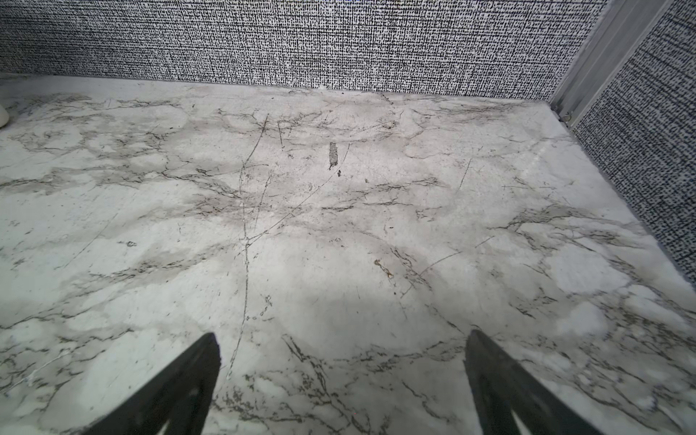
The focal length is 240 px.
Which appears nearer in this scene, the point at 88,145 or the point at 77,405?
the point at 77,405

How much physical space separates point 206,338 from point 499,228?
0.232 meters

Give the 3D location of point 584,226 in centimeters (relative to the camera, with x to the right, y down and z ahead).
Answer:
(22.0, 1.4, 21.7)

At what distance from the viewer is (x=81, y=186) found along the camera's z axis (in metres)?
0.252

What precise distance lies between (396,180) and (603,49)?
34.5 centimetres

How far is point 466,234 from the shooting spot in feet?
0.698

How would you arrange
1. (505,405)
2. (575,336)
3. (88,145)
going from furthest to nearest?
(88,145), (575,336), (505,405)

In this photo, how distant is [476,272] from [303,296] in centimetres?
13.6

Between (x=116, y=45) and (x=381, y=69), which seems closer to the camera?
(x=381, y=69)

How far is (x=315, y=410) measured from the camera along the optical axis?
5.52 inches

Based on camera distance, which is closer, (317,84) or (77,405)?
(77,405)

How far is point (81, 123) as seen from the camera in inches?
12.74

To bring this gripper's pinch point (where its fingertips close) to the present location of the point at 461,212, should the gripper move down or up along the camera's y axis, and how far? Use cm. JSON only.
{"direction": "up", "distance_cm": 4.8}

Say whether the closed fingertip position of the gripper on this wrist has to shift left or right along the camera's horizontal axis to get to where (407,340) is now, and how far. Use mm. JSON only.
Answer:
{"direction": "right", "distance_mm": 47}

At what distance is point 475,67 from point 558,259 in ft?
0.981

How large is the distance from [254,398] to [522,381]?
0.459 ft

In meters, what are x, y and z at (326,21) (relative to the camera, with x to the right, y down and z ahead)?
(-0.017, -0.260, 0.358)

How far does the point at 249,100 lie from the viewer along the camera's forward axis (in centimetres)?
35.8

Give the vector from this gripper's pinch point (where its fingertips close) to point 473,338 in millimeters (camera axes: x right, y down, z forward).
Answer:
(51, -6, -4)

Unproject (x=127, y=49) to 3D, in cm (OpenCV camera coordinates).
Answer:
(-36.5, -26.0, 42.1)

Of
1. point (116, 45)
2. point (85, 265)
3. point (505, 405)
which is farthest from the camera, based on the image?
point (116, 45)

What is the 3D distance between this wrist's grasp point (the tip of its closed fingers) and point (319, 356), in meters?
0.074

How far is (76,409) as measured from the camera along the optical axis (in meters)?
0.141

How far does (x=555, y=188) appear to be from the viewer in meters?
0.246

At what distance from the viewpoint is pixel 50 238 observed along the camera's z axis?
21.3cm

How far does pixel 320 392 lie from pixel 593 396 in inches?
6.34

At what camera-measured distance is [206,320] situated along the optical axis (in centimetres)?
17.0
